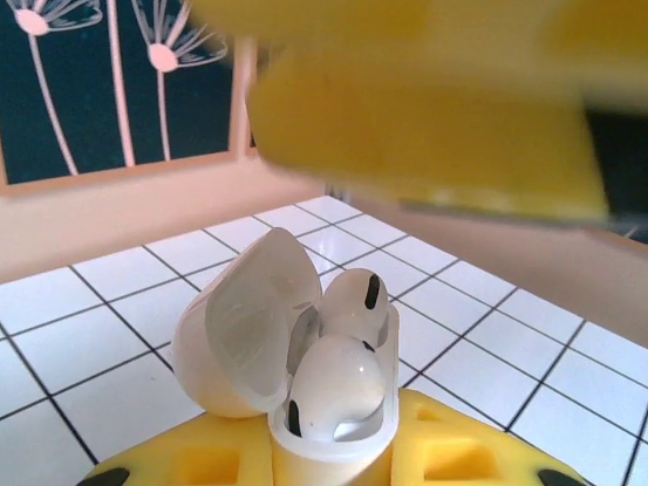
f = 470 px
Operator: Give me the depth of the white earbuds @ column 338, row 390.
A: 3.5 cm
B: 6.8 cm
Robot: B: 6.8 cm
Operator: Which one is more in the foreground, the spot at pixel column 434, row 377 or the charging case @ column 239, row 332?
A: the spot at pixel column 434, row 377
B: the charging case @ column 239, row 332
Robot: B: the charging case @ column 239, row 332
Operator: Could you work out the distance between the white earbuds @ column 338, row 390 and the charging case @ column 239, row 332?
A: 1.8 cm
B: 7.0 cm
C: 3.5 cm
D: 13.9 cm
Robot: A: 1.8 cm
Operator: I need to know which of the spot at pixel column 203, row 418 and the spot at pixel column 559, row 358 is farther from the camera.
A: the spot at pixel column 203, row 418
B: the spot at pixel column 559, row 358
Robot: B: the spot at pixel column 559, row 358
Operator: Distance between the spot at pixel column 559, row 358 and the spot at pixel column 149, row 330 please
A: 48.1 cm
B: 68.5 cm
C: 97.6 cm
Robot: A: 48.1 cm
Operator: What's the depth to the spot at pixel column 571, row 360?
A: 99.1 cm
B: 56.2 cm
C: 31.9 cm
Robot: B: 56.2 cm
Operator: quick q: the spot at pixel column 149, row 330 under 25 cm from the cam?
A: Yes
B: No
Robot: B: No
